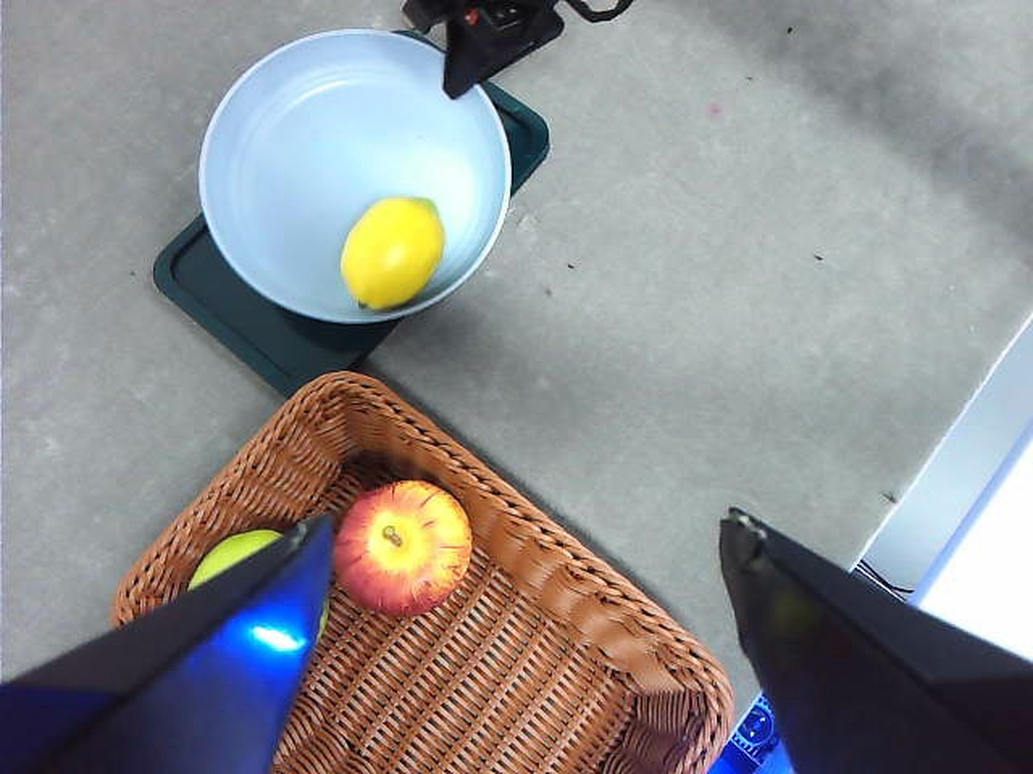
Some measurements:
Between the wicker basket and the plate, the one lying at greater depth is the plate.
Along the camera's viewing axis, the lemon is 45 centimetres out.
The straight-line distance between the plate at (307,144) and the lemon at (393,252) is 13 centimetres.
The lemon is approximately 6 centimetres in width.
